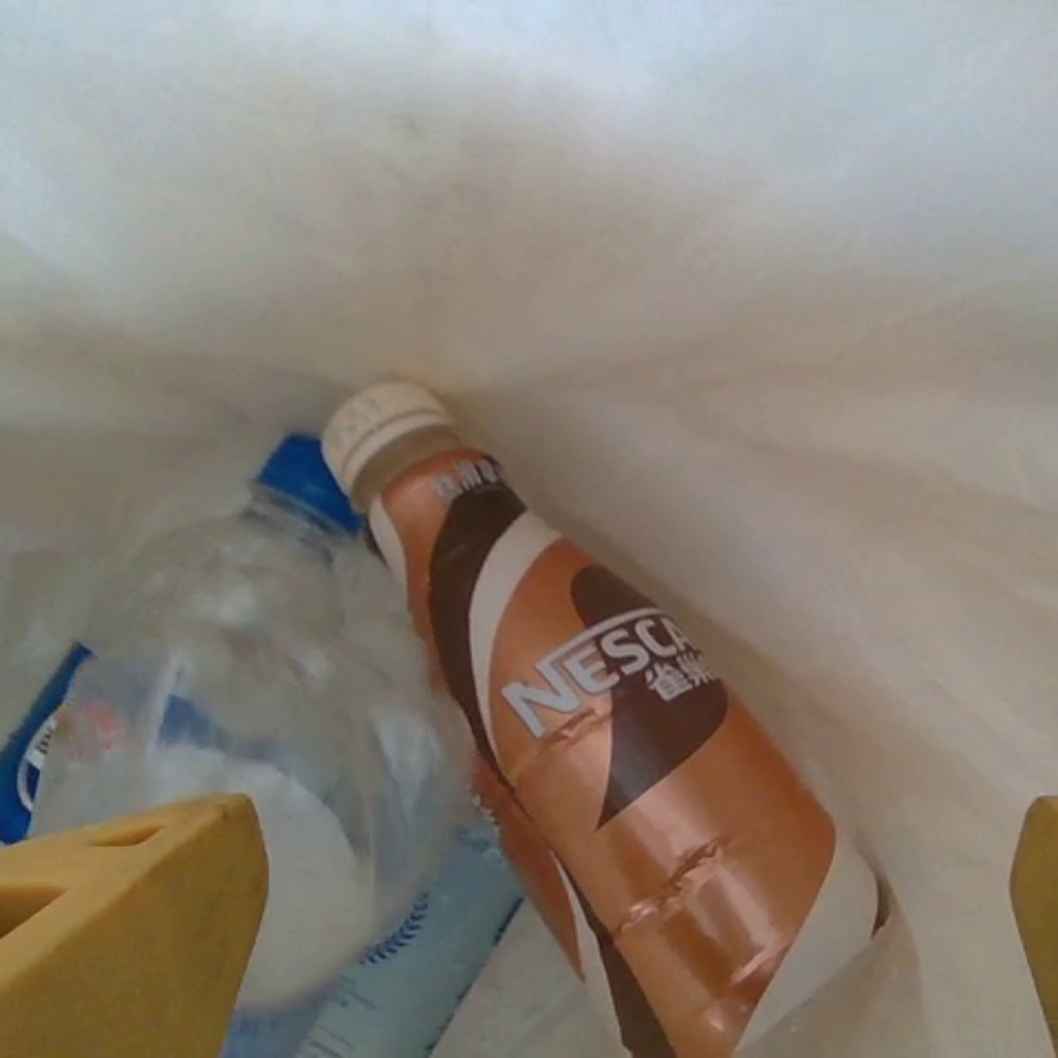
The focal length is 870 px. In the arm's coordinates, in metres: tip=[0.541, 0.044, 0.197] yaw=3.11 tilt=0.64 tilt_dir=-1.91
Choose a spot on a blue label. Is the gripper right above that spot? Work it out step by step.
Blue label: pixel (16, 768)
Where the gripper would land: (575, 770)
Error right in the picture ≈ -0.112 m
Error up in the picture ≈ -0.006 m
Picture right, in the arm's axes = (cos(yaw), sin(yaw)) = (cos(3.11), sin(3.11)) = (-1.000, 0.032)
Picture up, in the arm's axes = (-sin(yaw), cos(yaw)) = (-0.032, -1.000)
Move = error right × picture right + error up × picture up = -0.112 × (-1.000, 0.032) + (-0.006) × (-0.032, -1.000) = (0.112, 0.002) m
Target = tip + move = (0.541, 0.044) + (0.112, 0.002) = (0.653, 0.046) m
Distance to move = √(0.112² + 0.002²) = 0.112 m
Lined up (within 0.02 m)? 0.112 ≥ 0.02, so no
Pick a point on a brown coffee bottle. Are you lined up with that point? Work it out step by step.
Brown coffee bottle: pixel (640, 772)
Where the gripper would land: (575, 770)
Error right in the picture ≈ 0.010 m
Error up in the picture ≈ 0.000 m
Picture right, in the arm's axes = (cos(yaw), sin(yaw)) = (cos(3.11), sin(3.11)) = (-1.000, 0.032)
Picture up, in the arm's axes = (-sin(yaw), cos(yaw)) = (-0.032, -1.000)
Move = error right × picture right + error up × picture up = 0.010 × (-1.000, 0.032) + 0.000 × (-0.032, -1.000) = (-0.010, 0.000) m
Target = tip + move = (0.541, 0.044) + (-0.010, 0.000) = (0.531, 0.044) m
Distance to move = √((-0.010)² + 0.000²) = 0.010 m
Lined up (within 0.02 m)? 0.010 < 0.02, so yes
